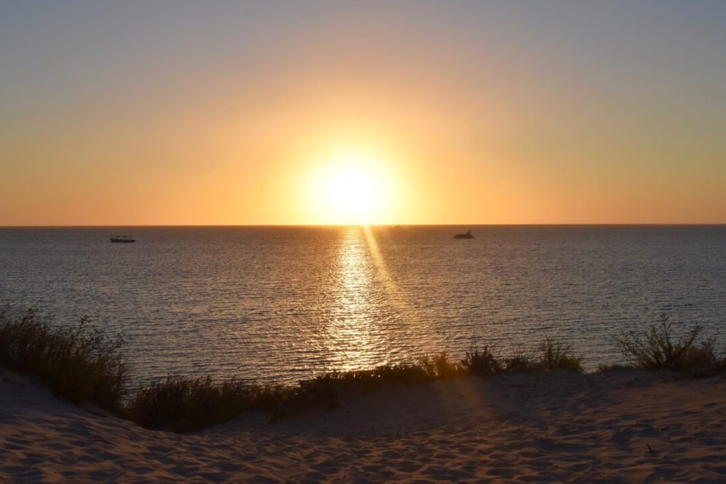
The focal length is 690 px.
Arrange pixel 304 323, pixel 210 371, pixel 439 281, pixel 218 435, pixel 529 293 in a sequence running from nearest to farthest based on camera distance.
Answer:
pixel 218 435 → pixel 210 371 → pixel 304 323 → pixel 529 293 → pixel 439 281

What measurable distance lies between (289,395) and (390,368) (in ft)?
7.75

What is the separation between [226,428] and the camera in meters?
13.3

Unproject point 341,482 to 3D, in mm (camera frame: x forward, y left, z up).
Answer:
(7835, 244, -2726)

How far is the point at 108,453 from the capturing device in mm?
8449

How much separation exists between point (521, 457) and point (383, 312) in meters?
35.0

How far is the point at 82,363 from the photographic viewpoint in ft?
41.8

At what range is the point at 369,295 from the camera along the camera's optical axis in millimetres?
54434

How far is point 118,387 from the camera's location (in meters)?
13.8

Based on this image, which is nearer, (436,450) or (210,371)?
(436,450)

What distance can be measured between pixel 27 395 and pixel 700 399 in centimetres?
1087

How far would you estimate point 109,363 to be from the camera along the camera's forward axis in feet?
50.1

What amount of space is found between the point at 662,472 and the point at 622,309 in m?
36.1

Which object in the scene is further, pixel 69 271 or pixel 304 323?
pixel 69 271

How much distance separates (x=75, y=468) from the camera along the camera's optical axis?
7450mm

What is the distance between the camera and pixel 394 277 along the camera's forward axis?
74.8 meters

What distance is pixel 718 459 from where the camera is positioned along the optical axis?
755 centimetres

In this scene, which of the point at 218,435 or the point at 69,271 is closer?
the point at 218,435

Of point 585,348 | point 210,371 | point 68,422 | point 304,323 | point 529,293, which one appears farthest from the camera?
point 529,293

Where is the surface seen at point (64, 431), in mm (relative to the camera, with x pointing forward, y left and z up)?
(9378, 4068, -2582)

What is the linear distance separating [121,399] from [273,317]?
26.2 m

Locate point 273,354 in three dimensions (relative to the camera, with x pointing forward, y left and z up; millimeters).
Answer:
(28330, 3683, -4644)

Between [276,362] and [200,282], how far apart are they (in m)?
38.1
